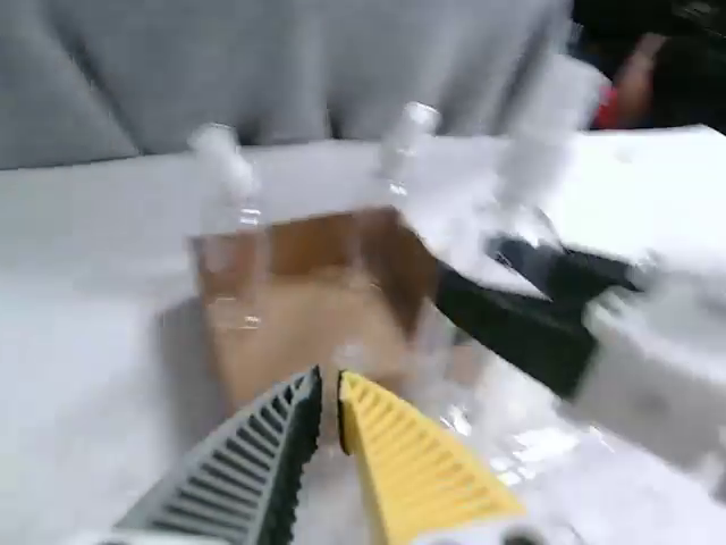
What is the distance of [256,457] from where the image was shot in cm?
9.2

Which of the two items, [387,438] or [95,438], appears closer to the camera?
[387,438]

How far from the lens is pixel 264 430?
0.330 feet

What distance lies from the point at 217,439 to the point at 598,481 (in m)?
0.280

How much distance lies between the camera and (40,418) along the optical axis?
0.303 metres

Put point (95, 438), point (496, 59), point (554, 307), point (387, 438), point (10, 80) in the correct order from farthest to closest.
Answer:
point (496, 59) → point (10, 80) → point (95, 438) → point (554, 307) → point (387, 438)

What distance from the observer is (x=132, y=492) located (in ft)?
0.905

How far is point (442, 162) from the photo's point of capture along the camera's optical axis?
578 millimetres

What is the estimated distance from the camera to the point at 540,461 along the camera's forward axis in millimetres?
310

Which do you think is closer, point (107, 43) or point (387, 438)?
point (387, 438)

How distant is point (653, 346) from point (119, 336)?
1.077ft

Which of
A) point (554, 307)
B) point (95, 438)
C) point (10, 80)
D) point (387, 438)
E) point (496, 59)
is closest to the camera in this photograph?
point (387, 438)

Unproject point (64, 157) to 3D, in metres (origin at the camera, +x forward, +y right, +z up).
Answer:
(0.491, -0.287, 0.112)

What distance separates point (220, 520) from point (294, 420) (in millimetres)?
29

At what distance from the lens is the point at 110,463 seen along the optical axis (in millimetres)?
286

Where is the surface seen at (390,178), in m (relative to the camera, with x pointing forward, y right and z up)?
(0.383, 0.020, 0.072)

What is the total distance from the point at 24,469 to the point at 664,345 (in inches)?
12.36

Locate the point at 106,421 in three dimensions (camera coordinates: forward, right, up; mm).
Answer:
(306, -154, -87)

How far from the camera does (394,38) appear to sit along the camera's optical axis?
1.613 feet

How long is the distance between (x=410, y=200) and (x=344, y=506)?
314 millimetres

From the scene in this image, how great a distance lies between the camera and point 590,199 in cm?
54.4

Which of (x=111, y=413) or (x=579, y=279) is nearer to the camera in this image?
(x=579, y=279)

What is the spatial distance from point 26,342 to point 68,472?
11.1 centimetres
